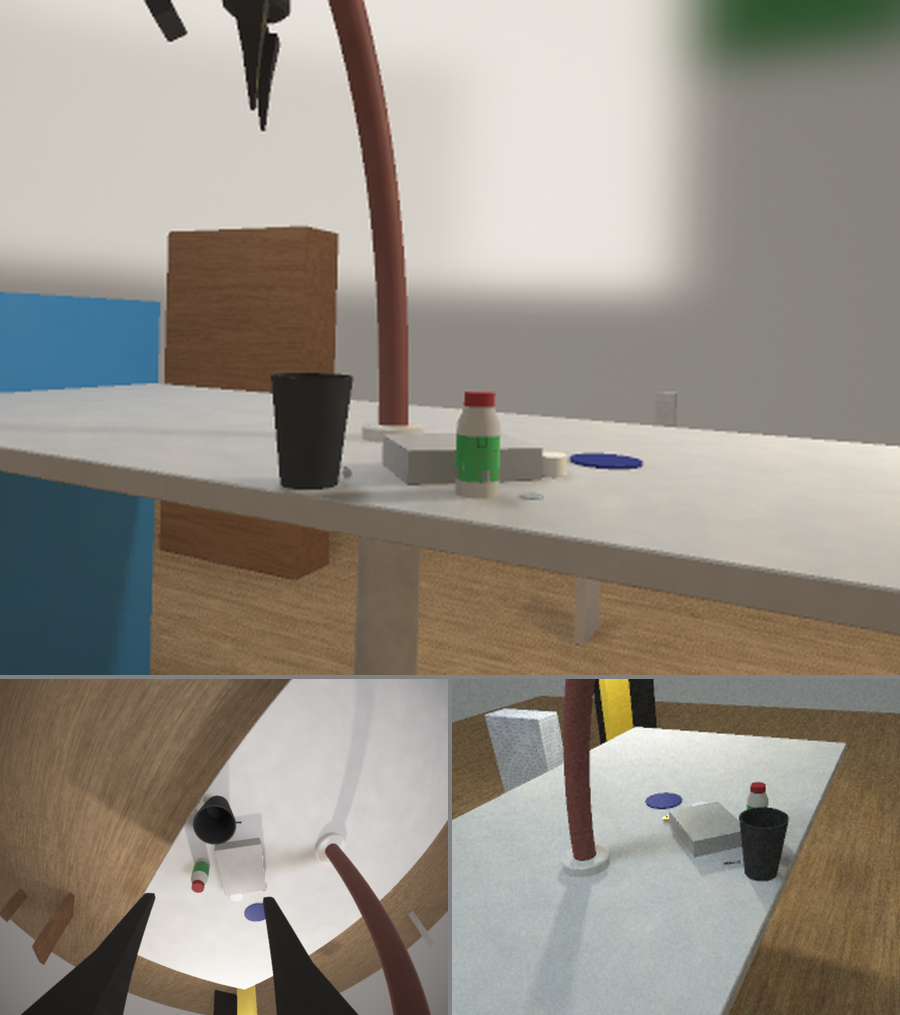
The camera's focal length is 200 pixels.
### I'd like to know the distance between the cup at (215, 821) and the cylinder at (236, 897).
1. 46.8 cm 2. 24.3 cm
2

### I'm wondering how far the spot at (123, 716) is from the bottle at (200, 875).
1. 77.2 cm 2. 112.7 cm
2

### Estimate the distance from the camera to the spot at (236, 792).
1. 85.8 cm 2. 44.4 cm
2

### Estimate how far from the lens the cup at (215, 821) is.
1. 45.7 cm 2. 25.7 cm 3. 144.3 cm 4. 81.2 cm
1

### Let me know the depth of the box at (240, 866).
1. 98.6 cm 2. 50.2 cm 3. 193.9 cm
2

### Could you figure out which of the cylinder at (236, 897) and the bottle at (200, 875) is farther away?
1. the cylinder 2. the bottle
1

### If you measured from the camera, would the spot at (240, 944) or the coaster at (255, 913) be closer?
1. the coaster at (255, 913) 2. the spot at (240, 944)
1

